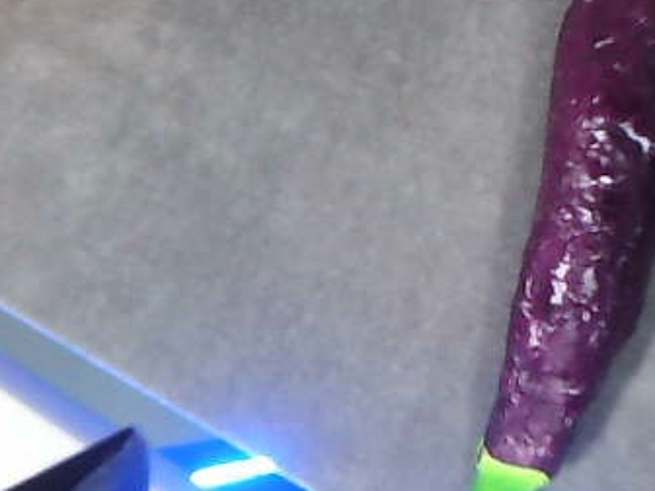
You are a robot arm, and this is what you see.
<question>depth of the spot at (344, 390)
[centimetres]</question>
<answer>Approximately 29.7 centimetres</answer>
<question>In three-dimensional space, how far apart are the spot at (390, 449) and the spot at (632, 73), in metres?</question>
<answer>Approximately 0.146 metres</answer>
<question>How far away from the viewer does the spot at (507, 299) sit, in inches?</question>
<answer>Approximately 10.5 inches</answer>
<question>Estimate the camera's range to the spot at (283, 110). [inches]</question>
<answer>Approximately 12.1 inches</answer>
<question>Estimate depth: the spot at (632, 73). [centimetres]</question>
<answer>Approximately 20.9 centimetres</answer>
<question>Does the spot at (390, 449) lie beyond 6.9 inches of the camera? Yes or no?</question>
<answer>Yes</answer>
